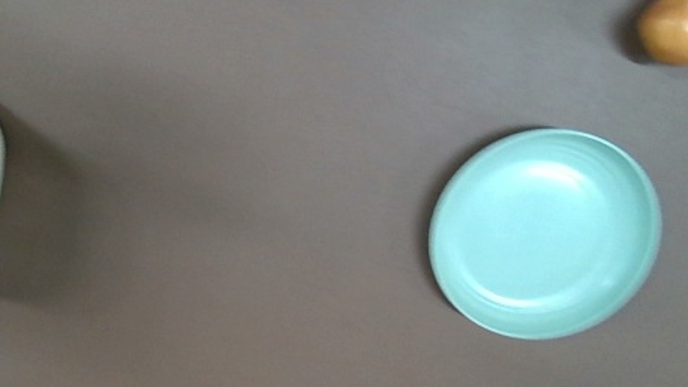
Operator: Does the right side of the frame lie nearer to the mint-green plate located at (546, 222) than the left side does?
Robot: yes
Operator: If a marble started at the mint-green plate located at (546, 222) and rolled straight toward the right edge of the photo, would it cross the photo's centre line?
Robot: no
